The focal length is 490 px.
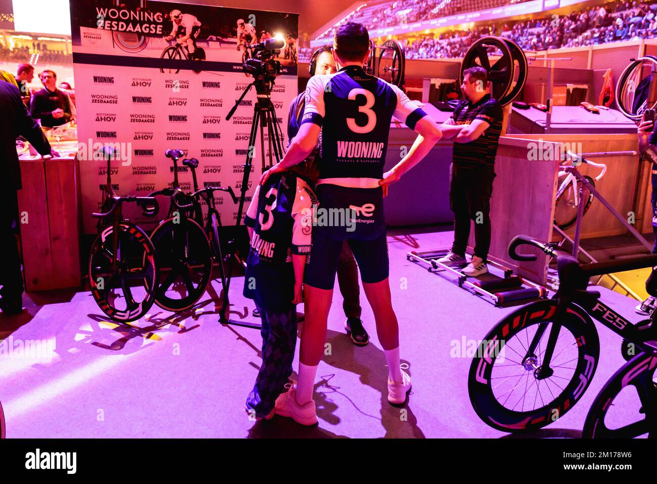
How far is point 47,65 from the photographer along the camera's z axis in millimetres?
6926

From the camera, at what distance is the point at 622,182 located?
5.31m

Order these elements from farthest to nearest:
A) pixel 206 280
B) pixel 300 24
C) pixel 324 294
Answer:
pixel 300 24
pixel 206 280
pixel 324 294

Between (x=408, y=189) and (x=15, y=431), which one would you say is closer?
(x=15, y=431)

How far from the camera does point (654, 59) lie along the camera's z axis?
4082mm

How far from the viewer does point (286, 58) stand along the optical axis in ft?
14.3

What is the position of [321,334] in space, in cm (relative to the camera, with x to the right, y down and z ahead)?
(-3, 38, 202)

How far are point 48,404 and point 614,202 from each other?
553cm

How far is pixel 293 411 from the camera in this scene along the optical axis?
6.98ft

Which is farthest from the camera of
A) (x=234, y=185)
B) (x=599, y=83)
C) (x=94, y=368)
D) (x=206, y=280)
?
(x=599, y=83)

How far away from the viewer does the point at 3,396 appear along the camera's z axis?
232 cm

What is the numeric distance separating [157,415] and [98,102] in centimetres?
270

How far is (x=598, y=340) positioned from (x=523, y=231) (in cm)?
218

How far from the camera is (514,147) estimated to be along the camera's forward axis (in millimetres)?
4074

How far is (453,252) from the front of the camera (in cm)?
430

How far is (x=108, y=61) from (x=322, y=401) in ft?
10.2

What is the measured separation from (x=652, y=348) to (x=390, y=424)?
106 centimetres

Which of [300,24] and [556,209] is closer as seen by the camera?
[556,209]

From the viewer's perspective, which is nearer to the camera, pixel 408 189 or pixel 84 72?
pixel 84 72

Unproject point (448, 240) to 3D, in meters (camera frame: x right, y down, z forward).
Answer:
(1.25, -0.02, 5.09)

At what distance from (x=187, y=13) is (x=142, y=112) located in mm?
882

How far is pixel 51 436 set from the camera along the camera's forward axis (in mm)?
2039

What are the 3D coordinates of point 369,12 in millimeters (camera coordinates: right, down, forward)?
(1026, -5784, 12289)
